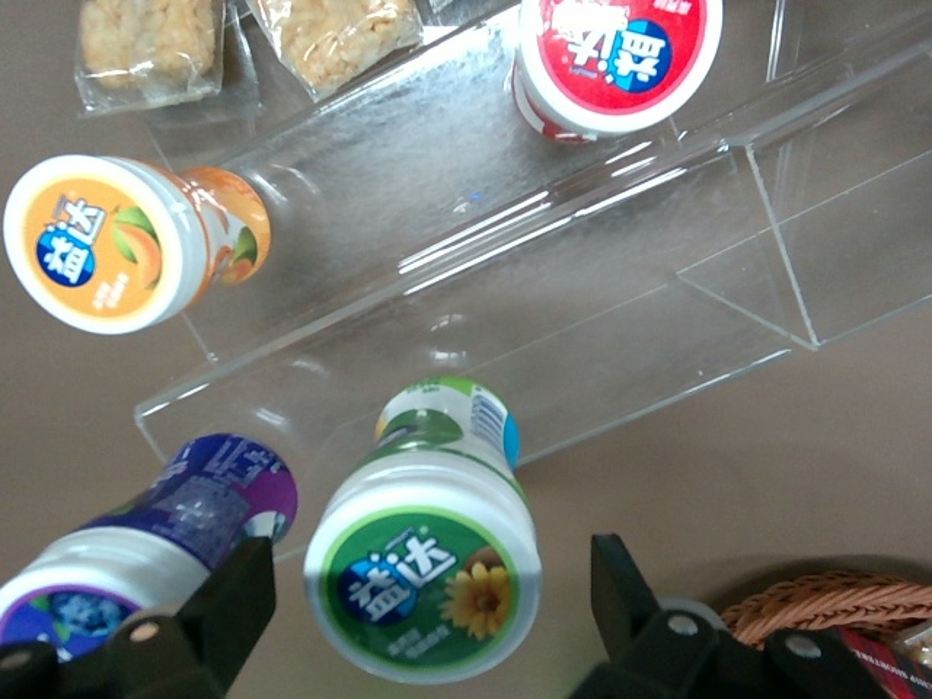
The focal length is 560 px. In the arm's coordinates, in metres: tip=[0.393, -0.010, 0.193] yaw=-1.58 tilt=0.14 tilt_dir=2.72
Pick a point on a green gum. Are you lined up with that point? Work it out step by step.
Green gum: pixel (424, 575)
Where the gripper would land: (437, 543)
Offset right in the picture ≈ 0.001 m
Offset up in the picture ≈ 0.010 m (measured parallel to the ground, though from here the point appears below the landing spot)
Picture right, in the arm's axes = (cos(yaw), sin(yaw)) = (cos(-1.58), sin(-1.58)) = (-0.009, -1.000)
Picture up, in the arm's axes = (-sin(yaw), cos(yaw)) = (1.000, -0.009)
Move = offset right · picture right + offset up · picture up = 0.001 · (-0.009, -1.000) + 0.010 · (1.000, -0.009) = (0.010, -0.001) m
Target = tip + move = (0.393, -0.010) + (0.010, -0.001) = (0.403, -0.011) m
Length of the move = √(0.010² + (-0.001)²) = 0.010 m
Lined up (within 0.02 m)? 0.010 < 0.02, so yes
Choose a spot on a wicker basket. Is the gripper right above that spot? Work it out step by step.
Wicker basket: pixel (830, 619)
Where the gripper would land: (437, 543)
Offset right in the picture ≈ 0.207 m
Offset up in the picture ≈ -0.147 m
Picture right, in the arm's axes = (cos(yaw), sin(yaw)) = (cos(-1.58), sin(-1.58)) = (-0.009, -1.000)
Picture up, in the arm's axes = (-sin(yaw), cos(yaw)) = (1.000, -0.009)
Move = offset right · picture right + offset up · picture up = 0.207 · (-0.009, -1.000) + (-0.147) · (1.000, -0.009) = (-0.149, -0.206) m
Target = tip + move = (0.393, -0.010) + (-0.149, -0.206) = (0.244, -0.216) m
Length of the move = √((-0.149)² + (-0.206)²) = 0.254 m
Lined up (within 0.02 m)? 0.254 ≥ 0.02, so no
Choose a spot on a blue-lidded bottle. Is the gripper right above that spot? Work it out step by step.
Blue-lidded bottle: pixel (147, 561)
Where the gripper would land: (437, 543)
Offset right in the picture ≈ -0.069 m
Offset up in the picture ≈ 0.007 m (measured parallel to the ground, though from here the point appears below the landing spot)
Picture right, in the arm's axes = (cos(yaw), sin(yaw)) = (cos(-1.58), sin(-1.58)) = (-0.009, -1.000)
Picture up, in the arm's axes = (-sin(yaw), cos(yaw)) = (1.000, -0.009)
Move = offset right · picture right + offset up · picture up = -0.069 · (-0.009, -1.000) + 0.007 · (1.000, -0.009) = (0.008, 0.069) m
Target = tip + move = (0.393, -0.010) + (0.008, 0.069) = (0.401, 0.059) m
Length of the move = √(0.008² + 0.069²) = 0.069 m
Lined up (within 0.02 m)? 0.069 ≥ 0.02, so no
